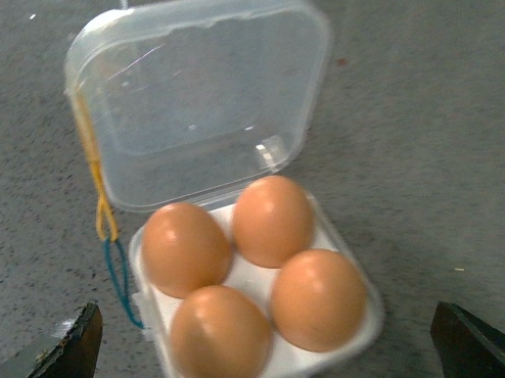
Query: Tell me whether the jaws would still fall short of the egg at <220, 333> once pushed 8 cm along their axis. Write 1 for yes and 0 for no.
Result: 0
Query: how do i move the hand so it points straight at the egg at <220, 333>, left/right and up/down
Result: Left 1.0 cm, then down 4.3 cm
